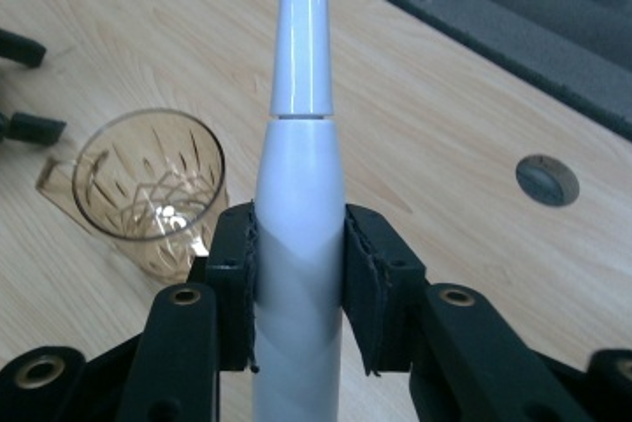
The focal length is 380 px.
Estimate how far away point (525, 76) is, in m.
1.105
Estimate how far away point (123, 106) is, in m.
0.333
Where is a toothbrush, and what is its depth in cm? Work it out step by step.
Location: (299, 196)
Edge pixels: (255, 210), (343, 211)
Apparent size = √((343 − 255)² + (211 − 210)²) = 88 px
Actual size ≈ 2.2 cm
Distance = focal length × actual size ÷ apparent size = 380 × 2.2 ÷ 88 = 9.5 cm
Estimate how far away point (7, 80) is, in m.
0.346
